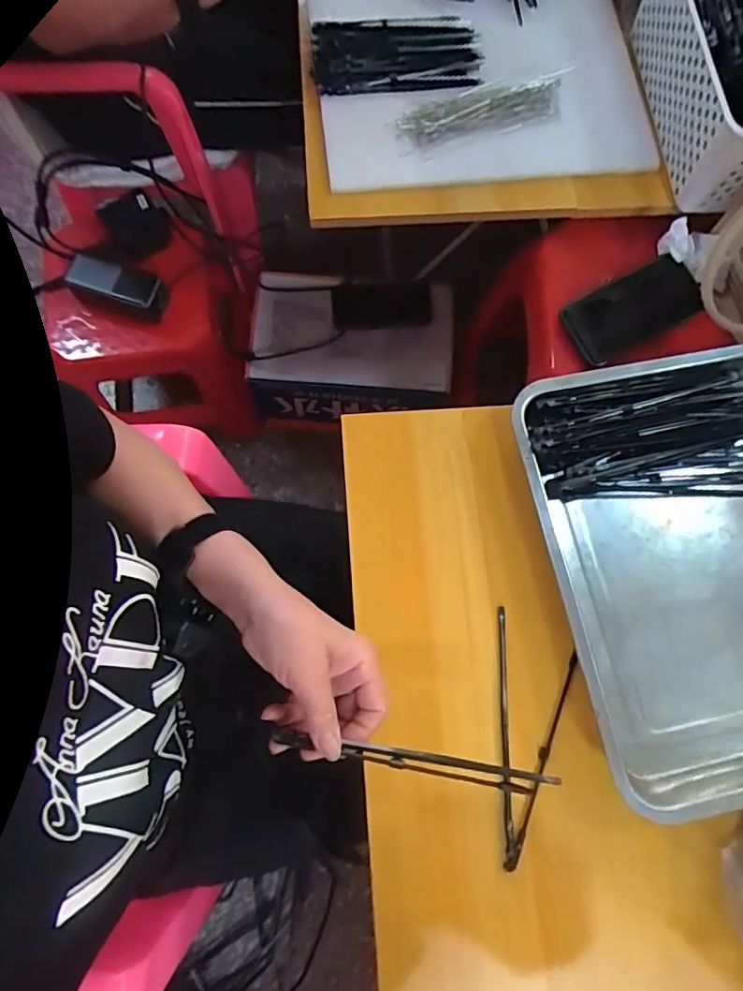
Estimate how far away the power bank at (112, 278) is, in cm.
77.5
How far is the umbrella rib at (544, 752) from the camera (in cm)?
43.0
